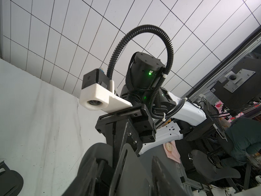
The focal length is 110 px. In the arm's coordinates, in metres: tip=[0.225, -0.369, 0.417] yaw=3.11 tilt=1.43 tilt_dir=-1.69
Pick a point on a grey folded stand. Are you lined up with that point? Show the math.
Grey folded stand: at (0, 180)
Going straight down, the gripper lands at: (106, 172)
Error right in the picture ≈ -0.148 m
Error up in the picture ≈ 0.071 m (measured in the arm's xy plane; from this camera angle, the point appears below the landing spot)
Picture right, in the arm's axes = (cos(yaw), sin(yaw)) = (cos(3.11), sin(3.11)) = (-1.000, 0.032)
Picture up, in the arm's axes = (-sin(yaw), cos(yaw)) = (-0.032, -1.000)
Move = error right · picture right + error up · picture up = -0.148 · (-1.000, 0.032) + 0.071 · (-0.032, -1.000) = (0.146, -0.076) m
Goal = tip + move = (0.225, -0.369) + (0.146, -0.076) = (0.371, -0.445) m
Distance to move = √(0.146² + (-0.076)²) = 0.165 m
Lined up (within 0.02 m)? 0.165 ≥ 0.02, so no
